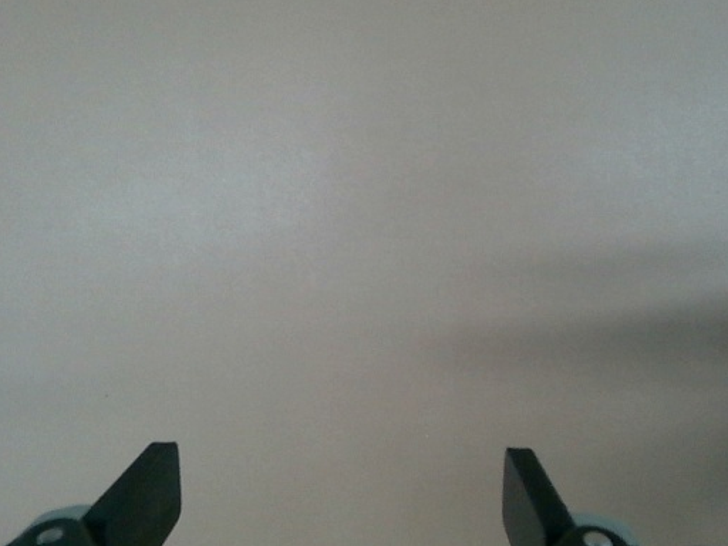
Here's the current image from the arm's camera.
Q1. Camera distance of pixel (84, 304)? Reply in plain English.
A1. Depth: 0.605 m.

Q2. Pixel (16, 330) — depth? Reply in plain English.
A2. Somewhere near 0.612 m.

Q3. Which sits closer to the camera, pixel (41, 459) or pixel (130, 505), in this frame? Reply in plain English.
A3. Pixel (130, 505) is the nearer one.

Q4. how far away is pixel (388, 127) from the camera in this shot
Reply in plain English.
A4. 0.570 m.

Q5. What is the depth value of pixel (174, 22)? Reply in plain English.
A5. I'd say 0.574 m.

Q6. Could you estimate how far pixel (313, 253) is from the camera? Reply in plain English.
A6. About 0.585 m from the camera.

